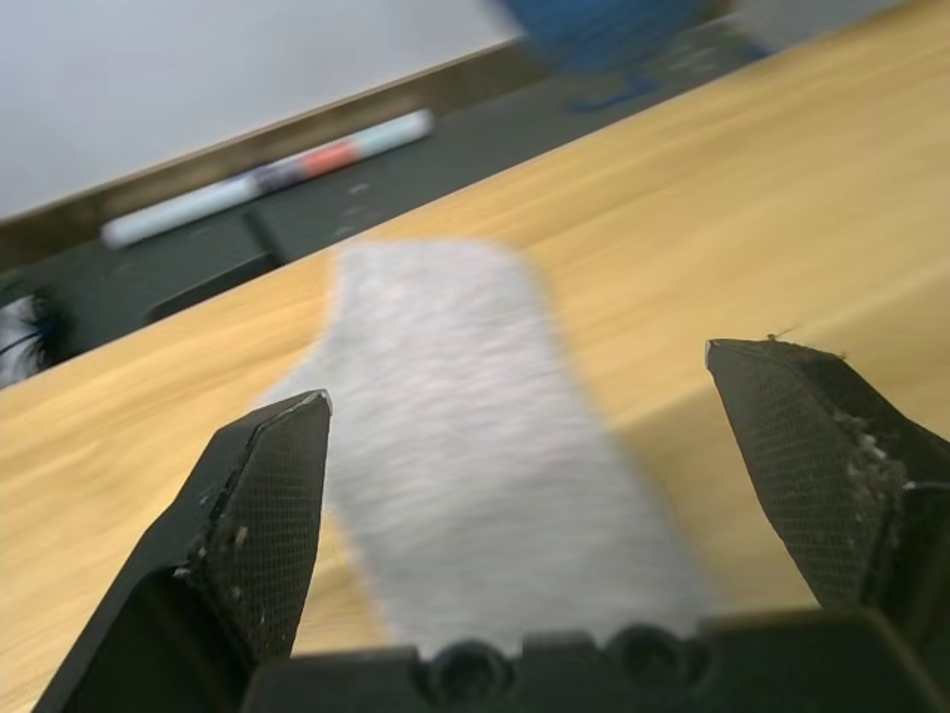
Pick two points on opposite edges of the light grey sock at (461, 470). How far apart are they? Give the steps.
Actual span ~ 7.7 cm
Endpoints: (347, 536), (586, 399)
Span in pixels = sqrt((586 - 347)**2 + (536 - 399)**2) = 275 px
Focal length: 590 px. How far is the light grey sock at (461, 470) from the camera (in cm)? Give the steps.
Depth = focal length * actual span / span in pixels = 590 * 7.7 / 275 = 16.5 cm
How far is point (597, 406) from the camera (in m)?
0.172
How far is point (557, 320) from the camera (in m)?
0.188
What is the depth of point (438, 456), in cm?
16.7
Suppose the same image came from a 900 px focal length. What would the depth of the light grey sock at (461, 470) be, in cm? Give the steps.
Depth = focal length * actual span / span in pixels = 900 * 7.7 / 275 = 25.2 cm
